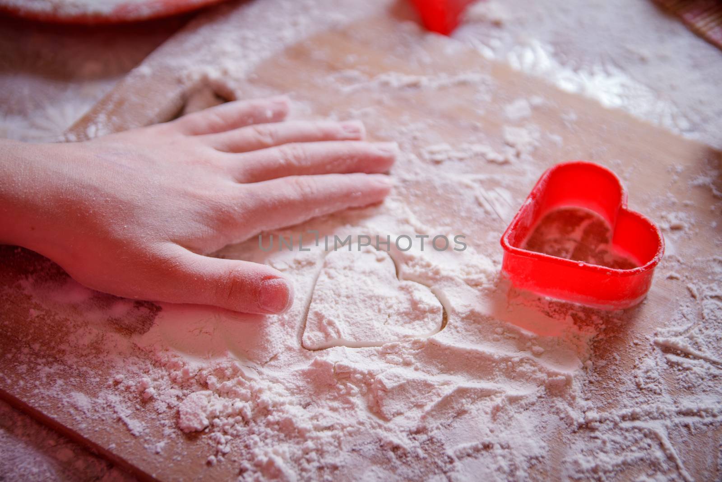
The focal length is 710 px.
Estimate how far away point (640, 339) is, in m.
0.279
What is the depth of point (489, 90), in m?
0.364
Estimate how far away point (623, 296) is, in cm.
28.1
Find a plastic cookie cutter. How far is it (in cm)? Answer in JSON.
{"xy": [577, 272], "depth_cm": 27.3}
